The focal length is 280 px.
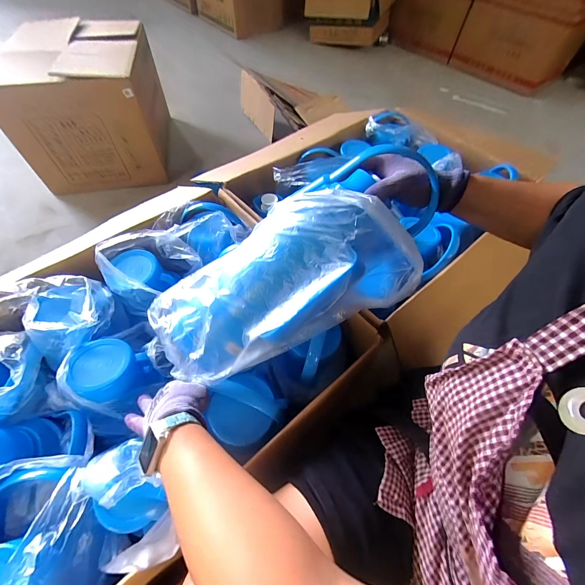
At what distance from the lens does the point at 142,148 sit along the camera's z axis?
4.097 feet

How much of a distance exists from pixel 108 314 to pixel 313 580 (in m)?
0.506

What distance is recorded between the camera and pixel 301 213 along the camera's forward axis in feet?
1.257

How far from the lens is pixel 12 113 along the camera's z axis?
1035mm

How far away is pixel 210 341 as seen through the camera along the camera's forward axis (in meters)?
0.409

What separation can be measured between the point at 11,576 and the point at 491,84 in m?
3.024

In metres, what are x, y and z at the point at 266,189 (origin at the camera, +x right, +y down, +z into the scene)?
(-0.069, -0.273, 0.755)

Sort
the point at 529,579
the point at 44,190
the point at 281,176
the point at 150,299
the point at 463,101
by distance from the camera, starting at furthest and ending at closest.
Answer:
the point at 463,101 → the point at 44,190 → the point at 281,176 → the point at 150,299 → the point at 529,579

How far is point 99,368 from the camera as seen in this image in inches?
18.49

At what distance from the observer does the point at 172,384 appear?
0.388 metres

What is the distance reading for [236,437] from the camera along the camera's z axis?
0.415m

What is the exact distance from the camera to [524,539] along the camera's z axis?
162 mm

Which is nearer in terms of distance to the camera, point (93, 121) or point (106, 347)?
point (106, 347)

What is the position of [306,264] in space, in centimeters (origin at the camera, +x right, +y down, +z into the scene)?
(2.0, -3.8, 39.0)

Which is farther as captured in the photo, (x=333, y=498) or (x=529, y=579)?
(x=333, y=498)

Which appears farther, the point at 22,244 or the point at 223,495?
the point at 22,244

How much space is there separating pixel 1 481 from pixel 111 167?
128.5 cm

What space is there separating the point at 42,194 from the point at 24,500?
1.470 meters

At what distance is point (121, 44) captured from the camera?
1190mm

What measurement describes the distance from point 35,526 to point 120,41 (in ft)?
5.337

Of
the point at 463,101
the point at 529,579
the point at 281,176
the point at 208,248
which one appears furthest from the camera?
the point at 463,101

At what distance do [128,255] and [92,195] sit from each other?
1.043 metres

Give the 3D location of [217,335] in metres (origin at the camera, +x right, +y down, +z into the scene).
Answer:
(-0.109, 0.063, 0.412)
